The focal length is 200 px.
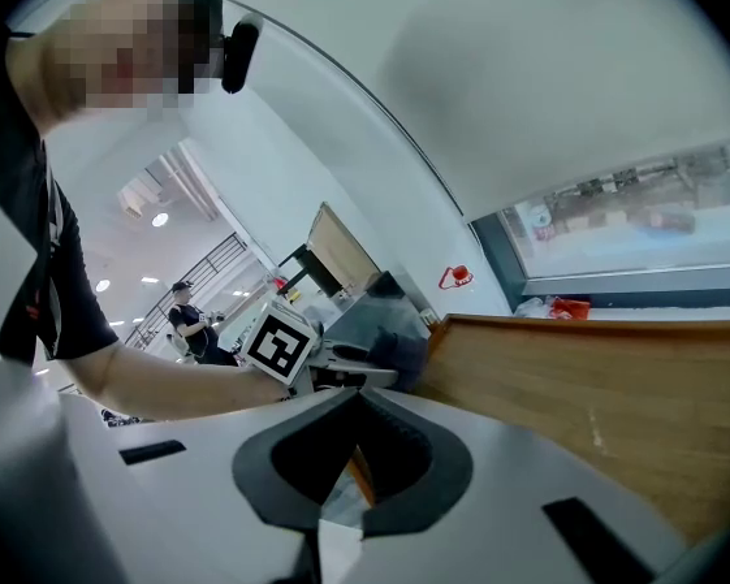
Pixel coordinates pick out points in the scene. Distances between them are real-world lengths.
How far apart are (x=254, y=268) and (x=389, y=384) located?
6819 mm

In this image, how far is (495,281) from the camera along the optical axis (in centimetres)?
52.1

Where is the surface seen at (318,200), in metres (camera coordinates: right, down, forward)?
(-0.117, -0.229, 0.460)

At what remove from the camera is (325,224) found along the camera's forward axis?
0.482m

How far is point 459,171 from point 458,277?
23.6cm

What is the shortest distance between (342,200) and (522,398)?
43.5 cm

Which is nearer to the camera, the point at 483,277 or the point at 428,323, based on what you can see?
the point at 428,323

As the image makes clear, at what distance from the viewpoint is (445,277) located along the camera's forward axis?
17.19 inches

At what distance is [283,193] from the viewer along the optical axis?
1.962ft

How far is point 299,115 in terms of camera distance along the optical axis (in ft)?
1.039

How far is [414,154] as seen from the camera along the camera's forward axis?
413 millimetres

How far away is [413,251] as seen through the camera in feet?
1.346

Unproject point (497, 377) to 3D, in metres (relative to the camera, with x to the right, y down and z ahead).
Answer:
(0.166, 0.107, 0.207)

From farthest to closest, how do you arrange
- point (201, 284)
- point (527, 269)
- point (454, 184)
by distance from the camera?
point (201, 284) > point (527, 269) > point (454, 184)

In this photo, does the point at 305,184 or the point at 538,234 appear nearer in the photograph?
the point at 305,184

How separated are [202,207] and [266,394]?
7070 mm

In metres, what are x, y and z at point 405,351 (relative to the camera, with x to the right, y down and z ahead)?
(0.053, 0.078, 0.247)

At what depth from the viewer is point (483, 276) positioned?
50.0 centimetres

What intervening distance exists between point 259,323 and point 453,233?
0.466m

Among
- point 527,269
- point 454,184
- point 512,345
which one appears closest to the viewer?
point 512,345

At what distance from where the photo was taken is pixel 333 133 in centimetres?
34.5

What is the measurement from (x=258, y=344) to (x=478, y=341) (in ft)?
0.990

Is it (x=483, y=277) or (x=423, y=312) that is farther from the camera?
(x=483, y=277)
